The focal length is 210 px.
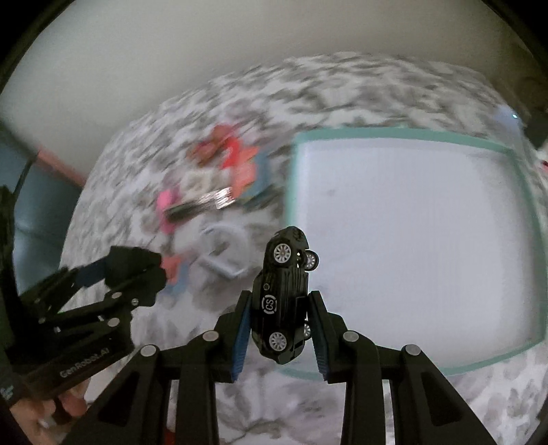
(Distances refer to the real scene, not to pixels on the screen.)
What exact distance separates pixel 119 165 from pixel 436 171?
652 millimetres

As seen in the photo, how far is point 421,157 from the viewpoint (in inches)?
7.15

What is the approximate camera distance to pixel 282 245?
0.10m

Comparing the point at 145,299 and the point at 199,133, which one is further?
the point at 199,133

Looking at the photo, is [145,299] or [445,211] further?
[445,211]

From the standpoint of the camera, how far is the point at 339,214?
0.19 metres

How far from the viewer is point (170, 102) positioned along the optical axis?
445 mm

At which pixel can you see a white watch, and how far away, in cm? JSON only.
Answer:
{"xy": [223, 253], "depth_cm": 22.2}

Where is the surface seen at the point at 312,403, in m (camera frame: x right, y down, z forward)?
(0.031, 0.143, 0.144)

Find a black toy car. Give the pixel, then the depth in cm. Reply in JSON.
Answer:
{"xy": [283, 298], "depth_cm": 10.0}

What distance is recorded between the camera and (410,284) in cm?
15.3

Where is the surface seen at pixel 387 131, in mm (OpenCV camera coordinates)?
(116, -116, 179)

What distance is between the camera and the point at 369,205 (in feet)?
0.61

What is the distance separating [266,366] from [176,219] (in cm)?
17.6

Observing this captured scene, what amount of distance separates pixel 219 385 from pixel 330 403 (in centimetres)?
11.1

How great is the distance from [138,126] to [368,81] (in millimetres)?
630

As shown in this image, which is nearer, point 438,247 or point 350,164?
point 438,247

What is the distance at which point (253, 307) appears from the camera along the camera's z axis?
0.353 feet

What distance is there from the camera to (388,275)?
162 mm

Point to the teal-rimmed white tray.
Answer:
(527,205)
